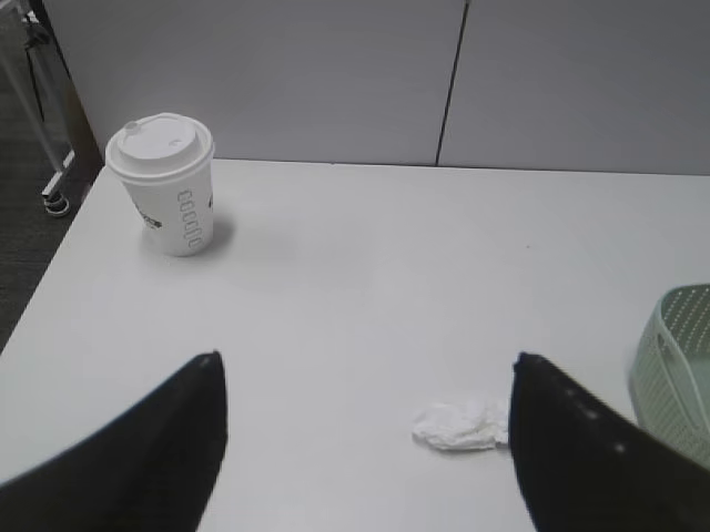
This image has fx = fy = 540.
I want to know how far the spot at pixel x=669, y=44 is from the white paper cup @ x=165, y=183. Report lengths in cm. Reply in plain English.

~47 cm

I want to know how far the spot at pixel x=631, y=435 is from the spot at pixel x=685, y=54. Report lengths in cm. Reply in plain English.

~55 cm

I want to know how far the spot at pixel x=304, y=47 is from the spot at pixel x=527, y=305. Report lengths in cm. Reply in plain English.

~32 cm

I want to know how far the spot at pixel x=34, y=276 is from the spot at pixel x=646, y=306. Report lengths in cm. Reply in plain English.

~123 cm

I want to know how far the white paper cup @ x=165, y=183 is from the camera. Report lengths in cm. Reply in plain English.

The white paper cup @ x=165, y=183 sits about 44 cm away.

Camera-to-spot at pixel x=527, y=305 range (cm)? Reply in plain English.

Close to 50 cm.

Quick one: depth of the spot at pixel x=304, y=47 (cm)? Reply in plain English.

Somewhere near 52 cm.

